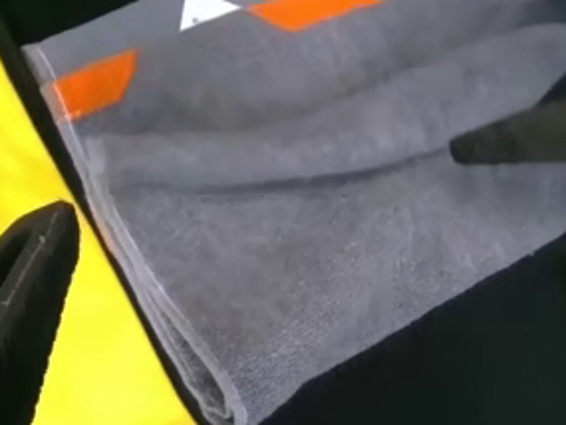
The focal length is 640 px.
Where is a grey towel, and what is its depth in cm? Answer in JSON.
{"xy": [300, 227], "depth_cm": 30.9}
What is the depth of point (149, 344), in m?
0.283
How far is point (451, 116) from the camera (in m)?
0.333
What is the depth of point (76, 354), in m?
0.274
